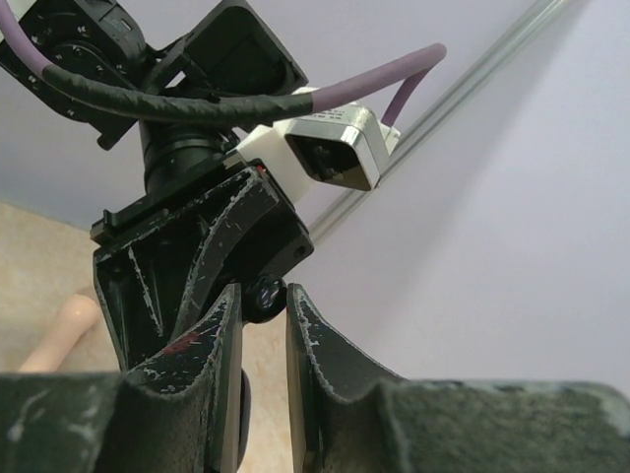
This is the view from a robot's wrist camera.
Tell me which of the point at 170,135 and the point at 412,439 sits nearer to the lens.
A: the point at 170,135
B: the point at 412,439
Answer: B
Tell me which of the point at 174,133 and the point at 98,350 sits nearer to the lens.
A: the point at 98,350
B: the point at 174,133
Answer: B
Tell me which of the point at 29,25 and the point at 489,103 sits nearer to the lens.
A: the point at 29,25
B: the point at 489,103
Answer: A
Under 40 cm from the camera, the point at 157,212?
A: Yes
B: No
Answer: A
Please give distance of the point at 174,133 from the point at 412,439.
A: 71.6 cm
B: 120.9 cm
C: 25.1 cm
D: 42.4 cm
Answer: C
